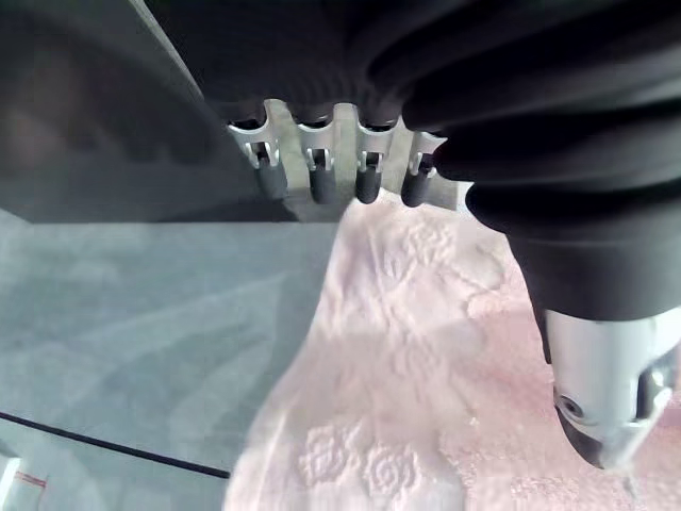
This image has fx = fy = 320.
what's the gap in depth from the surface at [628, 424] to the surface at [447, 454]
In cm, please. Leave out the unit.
11.7
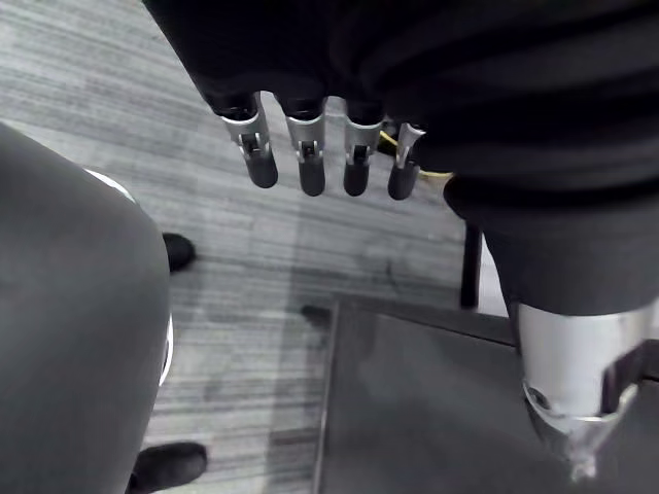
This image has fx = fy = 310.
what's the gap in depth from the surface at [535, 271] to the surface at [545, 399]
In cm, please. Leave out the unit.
2.6
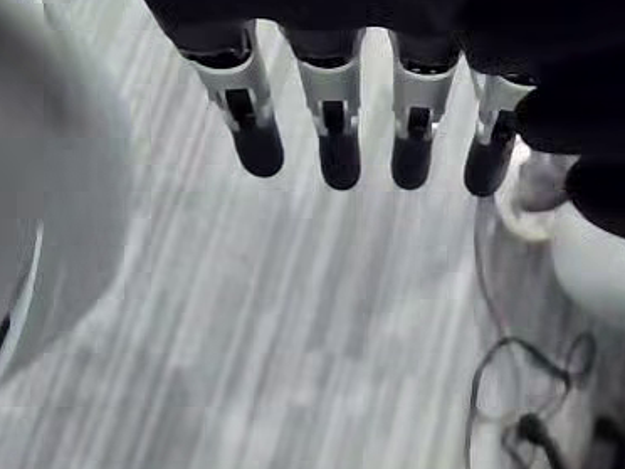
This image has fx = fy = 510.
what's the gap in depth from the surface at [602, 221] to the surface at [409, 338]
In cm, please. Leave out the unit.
80.3
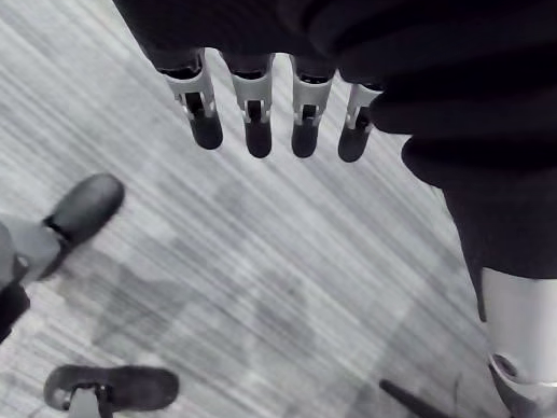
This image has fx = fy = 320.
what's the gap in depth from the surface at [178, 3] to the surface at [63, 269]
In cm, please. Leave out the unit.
48.1
